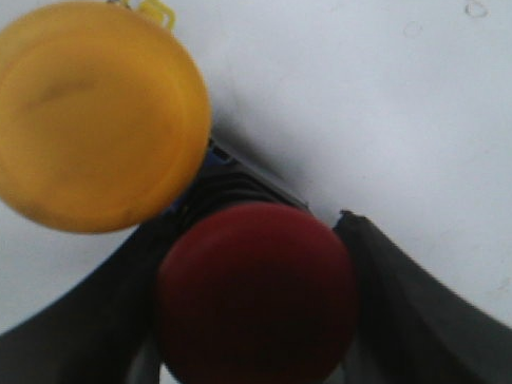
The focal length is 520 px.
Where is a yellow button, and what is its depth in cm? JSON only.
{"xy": [87, 114], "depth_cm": 8.1}
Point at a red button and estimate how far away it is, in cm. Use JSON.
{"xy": [257, 302], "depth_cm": 9.4}
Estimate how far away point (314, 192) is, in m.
0.177
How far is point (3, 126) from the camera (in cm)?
7.9
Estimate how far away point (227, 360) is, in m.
0.094
